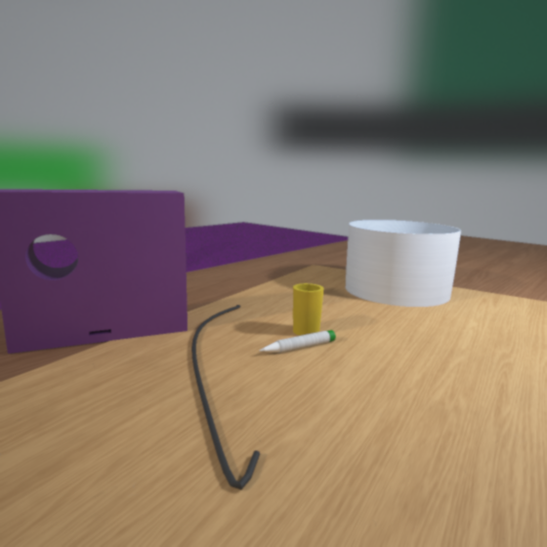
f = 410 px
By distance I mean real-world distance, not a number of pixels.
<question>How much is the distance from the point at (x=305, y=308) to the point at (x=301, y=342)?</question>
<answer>4.2 centimetres</answer>
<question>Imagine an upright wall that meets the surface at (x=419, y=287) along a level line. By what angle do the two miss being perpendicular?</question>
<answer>89 degrees</answer>
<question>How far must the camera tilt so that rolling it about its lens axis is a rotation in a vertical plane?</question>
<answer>14 degrees</answer>
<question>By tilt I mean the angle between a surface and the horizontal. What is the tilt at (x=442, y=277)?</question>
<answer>89 degrees</answer>
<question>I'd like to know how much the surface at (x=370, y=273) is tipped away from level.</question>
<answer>89 degrees</answer>
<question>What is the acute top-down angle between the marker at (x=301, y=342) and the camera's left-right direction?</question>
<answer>29 degrees</answer>
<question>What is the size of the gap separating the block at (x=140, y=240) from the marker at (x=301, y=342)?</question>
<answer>9.8 centimetres</answer>
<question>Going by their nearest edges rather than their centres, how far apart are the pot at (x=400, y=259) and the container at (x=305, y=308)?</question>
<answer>13.7 centimetres</answer>
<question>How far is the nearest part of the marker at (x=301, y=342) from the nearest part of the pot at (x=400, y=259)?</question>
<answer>15.5 centimetres</answer>
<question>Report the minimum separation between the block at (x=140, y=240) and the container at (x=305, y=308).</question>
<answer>11.3 centimetres</answer>
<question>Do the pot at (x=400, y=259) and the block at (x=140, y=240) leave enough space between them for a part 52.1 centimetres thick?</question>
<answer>no</answer>
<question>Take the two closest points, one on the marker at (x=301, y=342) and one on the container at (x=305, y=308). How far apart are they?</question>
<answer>1.2 centimetres</answer>
